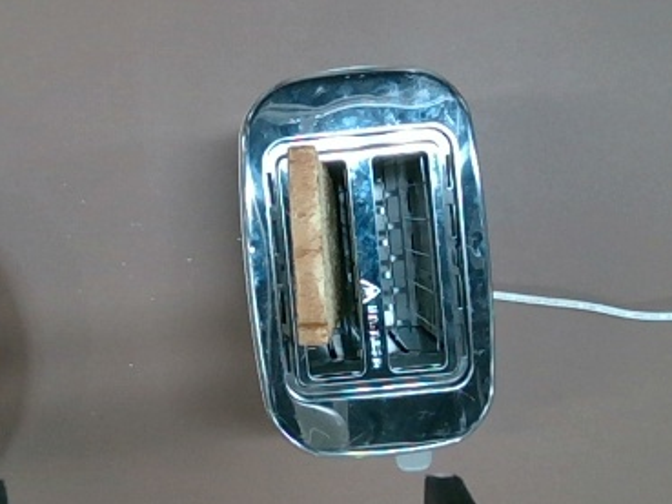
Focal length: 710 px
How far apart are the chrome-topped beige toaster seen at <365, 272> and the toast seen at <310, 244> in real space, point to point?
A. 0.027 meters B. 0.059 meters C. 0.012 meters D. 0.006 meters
B. 0.059 meters
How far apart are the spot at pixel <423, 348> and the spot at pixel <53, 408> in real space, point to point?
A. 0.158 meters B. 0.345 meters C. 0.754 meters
B. 0.345 meters
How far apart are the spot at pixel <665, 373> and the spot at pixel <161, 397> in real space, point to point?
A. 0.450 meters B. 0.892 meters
A. 0.450 meters
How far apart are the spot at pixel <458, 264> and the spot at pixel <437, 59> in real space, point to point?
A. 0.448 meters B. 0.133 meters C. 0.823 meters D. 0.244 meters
D. 0.244 meters
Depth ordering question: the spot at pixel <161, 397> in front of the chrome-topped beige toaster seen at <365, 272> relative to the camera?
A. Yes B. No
B. No
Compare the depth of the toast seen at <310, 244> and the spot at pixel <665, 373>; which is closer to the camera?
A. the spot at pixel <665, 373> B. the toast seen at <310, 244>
B. the toast seen at <310, 244>
